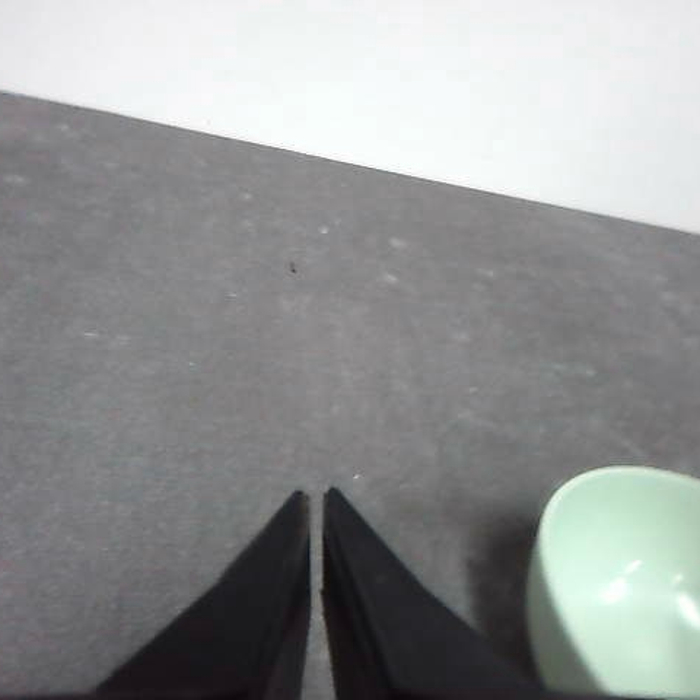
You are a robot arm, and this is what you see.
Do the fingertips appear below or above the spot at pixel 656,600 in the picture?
above
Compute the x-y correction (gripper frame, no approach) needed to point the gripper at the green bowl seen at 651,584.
right: 143 mm; down: 123 mm
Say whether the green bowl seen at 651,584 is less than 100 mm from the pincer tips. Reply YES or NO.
NO
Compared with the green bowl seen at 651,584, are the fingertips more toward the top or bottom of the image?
top
